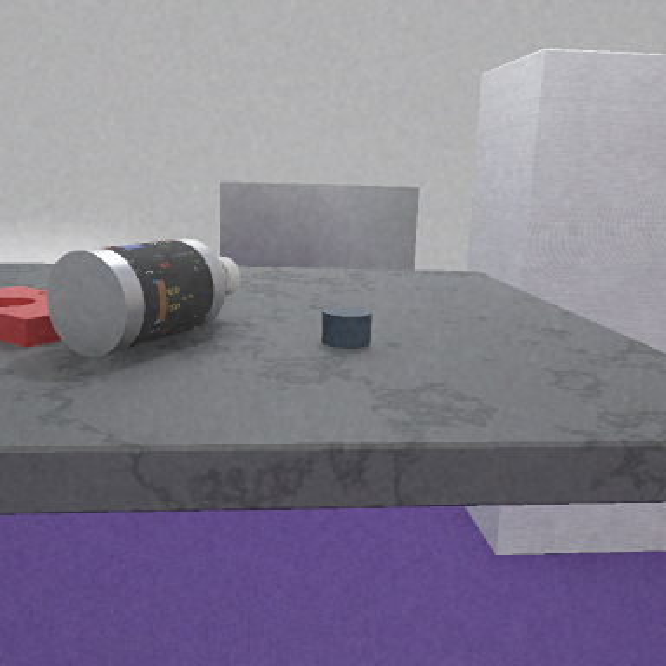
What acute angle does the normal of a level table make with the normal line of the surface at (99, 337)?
90 deg
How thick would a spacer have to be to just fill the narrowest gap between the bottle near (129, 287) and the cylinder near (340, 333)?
3 inches
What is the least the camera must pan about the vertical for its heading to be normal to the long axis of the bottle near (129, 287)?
64 deg
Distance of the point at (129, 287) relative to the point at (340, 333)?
5 inches
